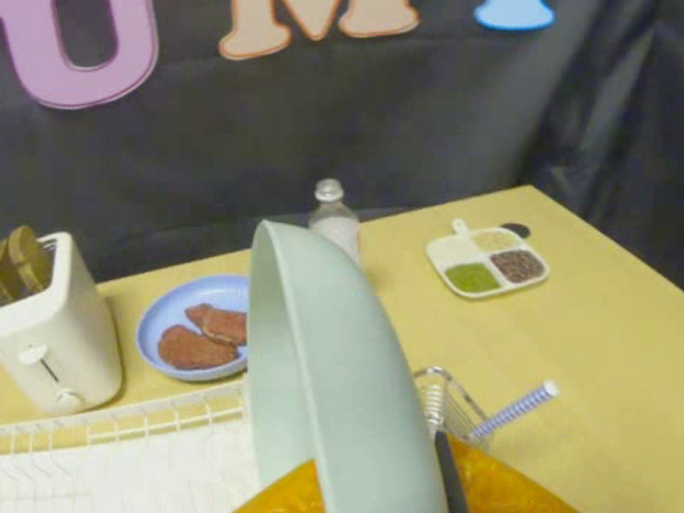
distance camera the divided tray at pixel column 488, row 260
about 684 mm
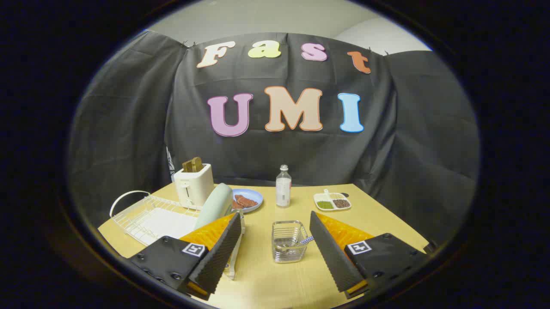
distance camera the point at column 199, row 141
about 831 mm
